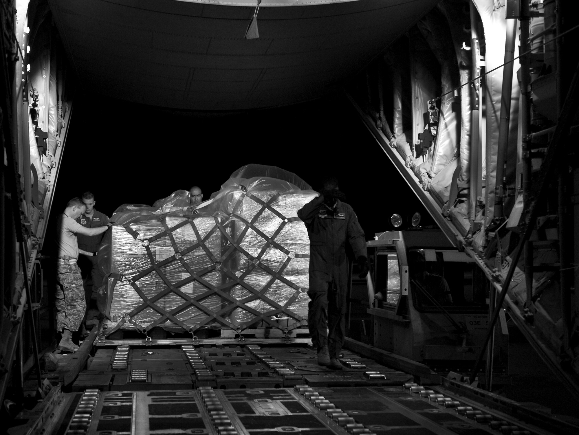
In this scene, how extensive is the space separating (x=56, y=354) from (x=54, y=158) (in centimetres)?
203

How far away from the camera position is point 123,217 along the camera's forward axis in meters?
7.40

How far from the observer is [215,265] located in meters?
7.28

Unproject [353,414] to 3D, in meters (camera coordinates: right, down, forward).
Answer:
(0.38, 1.18, 3.83)

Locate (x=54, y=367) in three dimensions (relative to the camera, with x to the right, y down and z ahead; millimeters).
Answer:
(-1846, 1176, 5008)

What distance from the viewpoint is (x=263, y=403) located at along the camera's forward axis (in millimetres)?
4125

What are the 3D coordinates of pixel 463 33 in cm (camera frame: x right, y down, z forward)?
(158, -167, 578)

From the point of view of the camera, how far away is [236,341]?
23.3 feet

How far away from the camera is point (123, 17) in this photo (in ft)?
19.4

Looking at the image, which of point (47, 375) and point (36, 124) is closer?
point (47, 375)

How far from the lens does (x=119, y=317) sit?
23.1ft

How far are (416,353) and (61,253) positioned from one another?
4021mm

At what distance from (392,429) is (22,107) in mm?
3412

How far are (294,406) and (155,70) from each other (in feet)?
15.9

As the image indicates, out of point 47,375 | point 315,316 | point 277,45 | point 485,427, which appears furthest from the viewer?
point 277,45

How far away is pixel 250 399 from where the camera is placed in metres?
4.23

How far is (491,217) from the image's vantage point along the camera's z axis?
4.85m

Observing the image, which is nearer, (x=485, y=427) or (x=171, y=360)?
(x=485, y=427)

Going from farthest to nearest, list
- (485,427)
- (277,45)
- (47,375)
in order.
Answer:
(277,45)
(47,375)
(485,427)

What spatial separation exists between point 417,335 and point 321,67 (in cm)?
348

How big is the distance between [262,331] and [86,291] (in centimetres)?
298

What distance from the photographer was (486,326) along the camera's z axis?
20.5 ft
